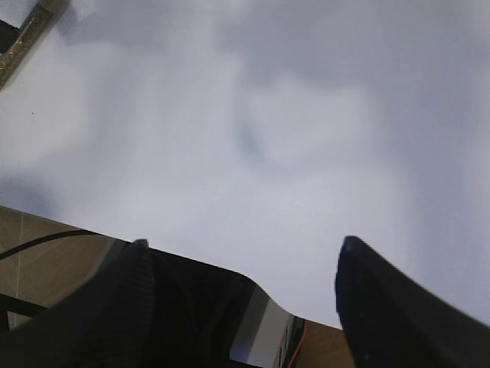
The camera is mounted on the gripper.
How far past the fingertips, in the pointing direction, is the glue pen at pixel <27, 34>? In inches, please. 10
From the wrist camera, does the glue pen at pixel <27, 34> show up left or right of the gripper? left
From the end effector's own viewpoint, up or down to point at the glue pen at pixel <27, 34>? up
